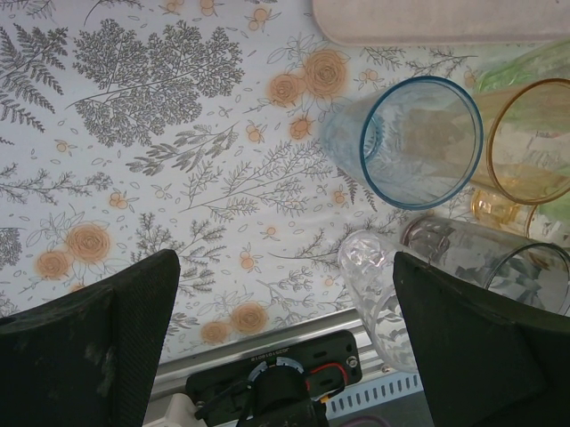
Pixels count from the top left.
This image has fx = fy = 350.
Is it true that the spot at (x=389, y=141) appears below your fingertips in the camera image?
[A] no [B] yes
A
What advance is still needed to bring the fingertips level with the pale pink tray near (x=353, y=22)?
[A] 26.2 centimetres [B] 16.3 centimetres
A
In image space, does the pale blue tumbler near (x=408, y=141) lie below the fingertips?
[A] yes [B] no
B
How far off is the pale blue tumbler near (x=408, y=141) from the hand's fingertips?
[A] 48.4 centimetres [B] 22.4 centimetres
B
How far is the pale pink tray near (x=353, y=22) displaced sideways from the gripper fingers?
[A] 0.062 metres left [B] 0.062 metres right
B
